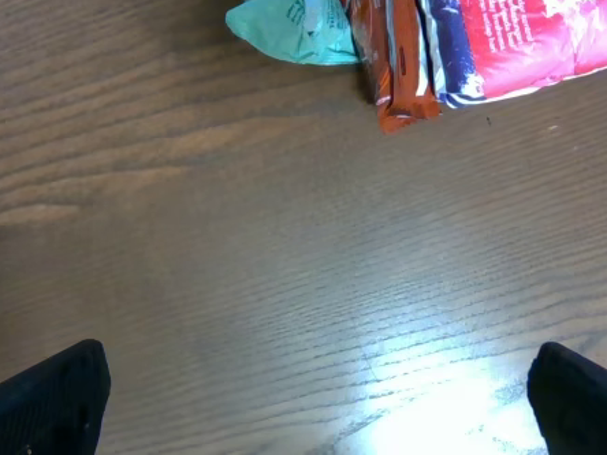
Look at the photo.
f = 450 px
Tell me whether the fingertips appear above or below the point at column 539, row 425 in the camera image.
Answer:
above
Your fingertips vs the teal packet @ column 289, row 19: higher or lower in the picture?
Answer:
lower
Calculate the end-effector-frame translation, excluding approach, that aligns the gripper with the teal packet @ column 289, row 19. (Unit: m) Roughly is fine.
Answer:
0.01 meters to the left and 0.06 meters up
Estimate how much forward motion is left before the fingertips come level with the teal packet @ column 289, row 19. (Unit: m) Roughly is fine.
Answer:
0.17 meters
